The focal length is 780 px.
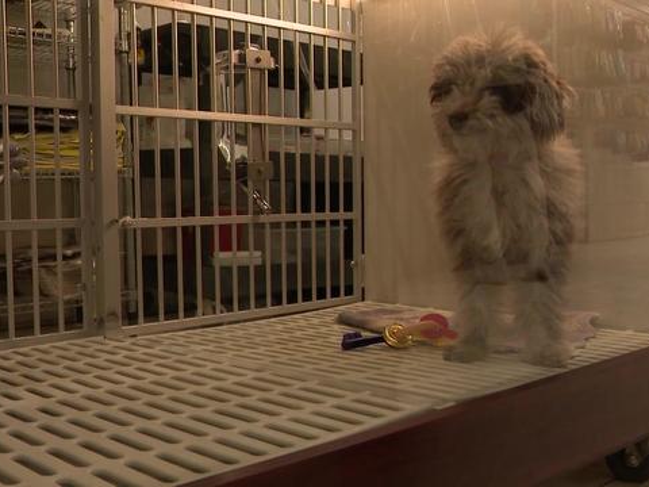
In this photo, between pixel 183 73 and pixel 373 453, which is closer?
pixel 373 453

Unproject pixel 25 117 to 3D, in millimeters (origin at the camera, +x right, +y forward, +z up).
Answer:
(-615, 1574, 260)

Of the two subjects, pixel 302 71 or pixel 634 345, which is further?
pixel 302 71

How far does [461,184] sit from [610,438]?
0.38 m

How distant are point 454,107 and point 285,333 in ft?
1.79

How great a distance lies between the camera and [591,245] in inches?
43.0

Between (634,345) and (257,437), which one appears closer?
(257,437)

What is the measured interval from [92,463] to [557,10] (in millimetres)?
776

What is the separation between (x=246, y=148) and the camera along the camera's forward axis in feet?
4.84

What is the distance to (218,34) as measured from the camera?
56.0 inches

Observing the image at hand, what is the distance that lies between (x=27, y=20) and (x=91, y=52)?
11 centimetres

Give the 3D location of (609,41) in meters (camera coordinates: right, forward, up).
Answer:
(0.38, 1.06, 0.27)

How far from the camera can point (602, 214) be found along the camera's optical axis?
3.60ft

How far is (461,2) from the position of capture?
112cm

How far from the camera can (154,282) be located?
138cm

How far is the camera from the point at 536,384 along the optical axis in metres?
0.91

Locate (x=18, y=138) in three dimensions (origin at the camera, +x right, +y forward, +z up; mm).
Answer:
(-590, 1476, 202)

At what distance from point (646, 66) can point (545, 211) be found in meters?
0.31

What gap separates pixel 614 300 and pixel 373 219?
21.8 inches

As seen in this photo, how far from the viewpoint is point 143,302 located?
4.51ft

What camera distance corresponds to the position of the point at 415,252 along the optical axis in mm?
1309

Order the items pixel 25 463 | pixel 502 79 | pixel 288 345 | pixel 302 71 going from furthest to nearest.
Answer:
pixel 302 71 > pixel 288 345 > pixel 502 79 > pixel 25 463

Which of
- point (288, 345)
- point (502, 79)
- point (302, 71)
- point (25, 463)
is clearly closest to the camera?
point (25, 463)
